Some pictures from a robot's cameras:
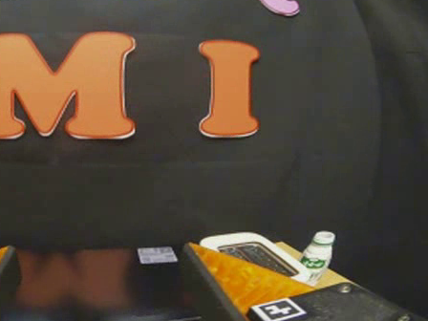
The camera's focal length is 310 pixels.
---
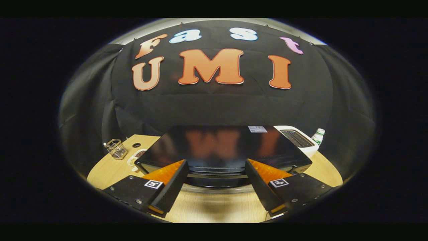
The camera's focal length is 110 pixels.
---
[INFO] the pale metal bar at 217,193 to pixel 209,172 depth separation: 12.3 centimetres
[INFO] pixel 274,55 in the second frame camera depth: 45.9 centimetres
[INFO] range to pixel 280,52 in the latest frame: 44.4 centimetres
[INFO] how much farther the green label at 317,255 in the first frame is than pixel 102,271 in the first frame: 14.9 centimetres
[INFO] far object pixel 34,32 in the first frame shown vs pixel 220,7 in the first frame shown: Pixel 220,7 in the first frame shown
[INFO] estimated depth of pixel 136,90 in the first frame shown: 67.5 centimetres
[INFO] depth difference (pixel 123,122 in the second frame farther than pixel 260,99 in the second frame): 16.8 centimetres
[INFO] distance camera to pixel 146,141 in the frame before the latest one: 70.2 centimetres
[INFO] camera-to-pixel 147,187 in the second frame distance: 6.9 centimetres
